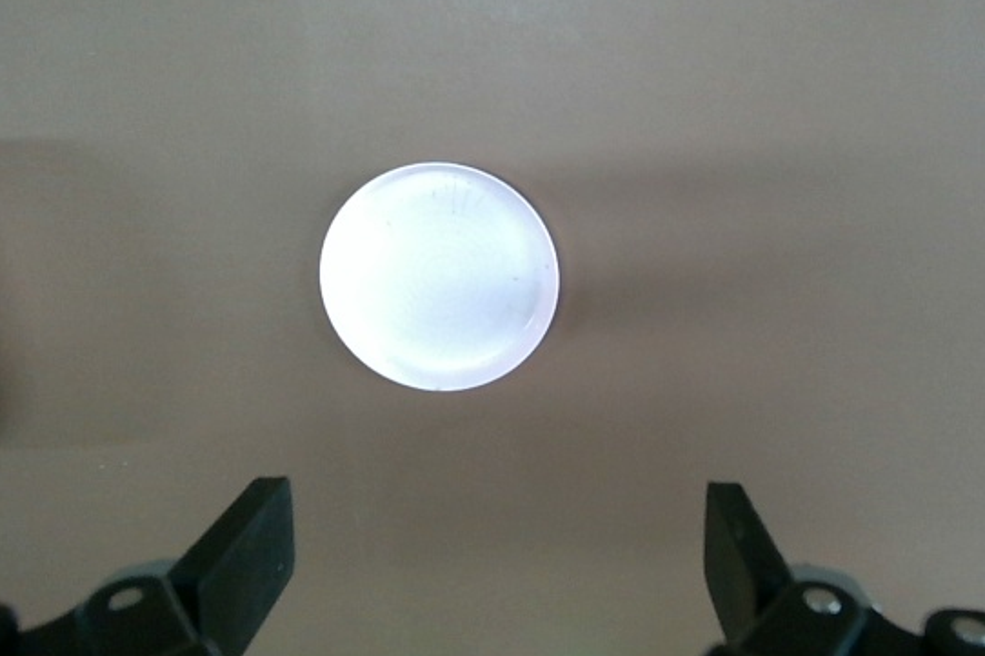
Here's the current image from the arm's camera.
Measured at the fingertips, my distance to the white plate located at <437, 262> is 16.0 inches.
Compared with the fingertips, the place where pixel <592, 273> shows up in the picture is higher.
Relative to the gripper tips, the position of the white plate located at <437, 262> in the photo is higher.
